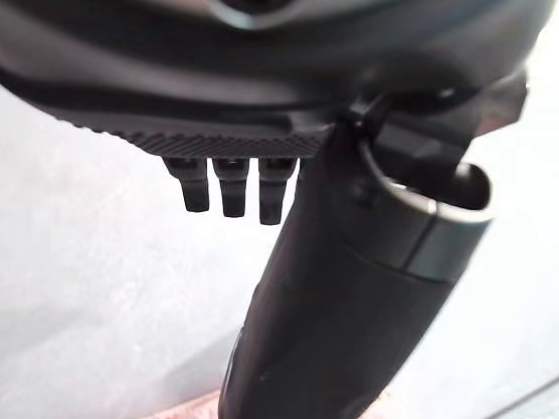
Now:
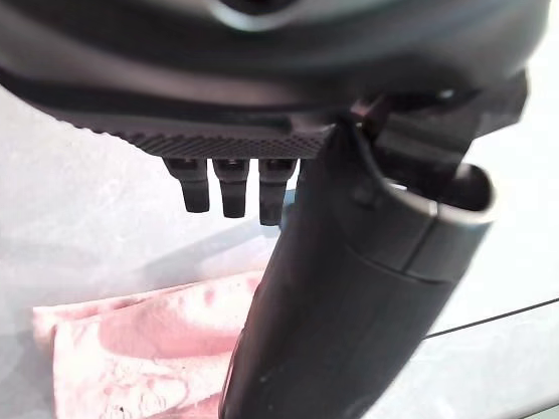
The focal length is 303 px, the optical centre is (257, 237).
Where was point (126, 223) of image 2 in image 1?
moved
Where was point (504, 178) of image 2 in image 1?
[492, 295]
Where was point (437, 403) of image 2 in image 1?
out of view
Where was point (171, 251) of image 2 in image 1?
moved
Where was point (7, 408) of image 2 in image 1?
out of view
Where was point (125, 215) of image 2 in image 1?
moved
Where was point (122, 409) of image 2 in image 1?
out of view
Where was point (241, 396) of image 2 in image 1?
on the gripper
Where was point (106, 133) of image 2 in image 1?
on the gripper
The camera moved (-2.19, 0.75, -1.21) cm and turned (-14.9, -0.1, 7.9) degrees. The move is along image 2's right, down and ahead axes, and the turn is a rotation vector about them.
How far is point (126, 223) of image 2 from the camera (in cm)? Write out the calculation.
In image 1: it moved, so can't triangulate
Depth by eye ≈ 4.7 cm
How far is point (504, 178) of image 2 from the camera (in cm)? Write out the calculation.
In image 1: (492, 295)
Lens distortion: small
Without the rotation = (492, 295) rotated by (14.9, 0.1, -7.9) degrees = (493, 183)
Shift in x = 493 − 504 = -11 px
Pixels from centre = 493 − 257 = 236 px
Depth = (focal length × move right − pixels from centre × move ahead) / shift = (303 × (-2.19) − 236 × (-1.21)) / (-11) = (-663.57 − (-285.56)) / (-11) = -378.01 / (-11) = 34.4 cm
